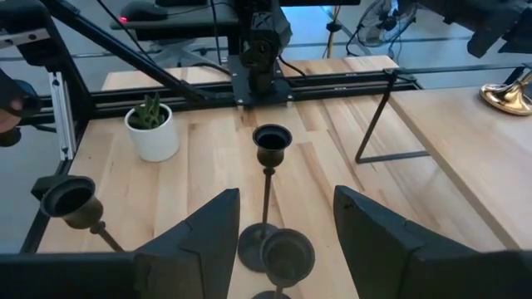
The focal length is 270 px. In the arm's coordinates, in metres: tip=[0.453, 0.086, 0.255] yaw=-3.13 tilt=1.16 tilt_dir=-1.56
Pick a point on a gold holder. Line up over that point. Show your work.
Gold holder: pixel (504, 96)
Where the gripper would land: (279, 268)
Error right in the image ≈ 0.315 m
Error up in the image ≈ 0.245 m
Image right, in the arm's axes = (cos(yaw), sin(yaw)) = (cos(-3.13), sin(-3.13)) = (-1.000, -0.012)
Image up, in the arm's axes = (-sin(yaw), cos(yaw)) = (0.012, -1.000)
Move = error right × image right + error up × image up = 0.315 × (-1.000, -0.012) + 0.245 × (0.012, -1.000) = (-0.312, -0.249) m
Target = tip + move = (0.453, 0.086) + (-0.312, -0.249) = (0.141, -0.163) m
Length of the move = √((-0.312)² + (-0.249)²) = 0.399 m
Lined up before the move (within 0.02 m)? 0.399 ≥ 0.02, so no
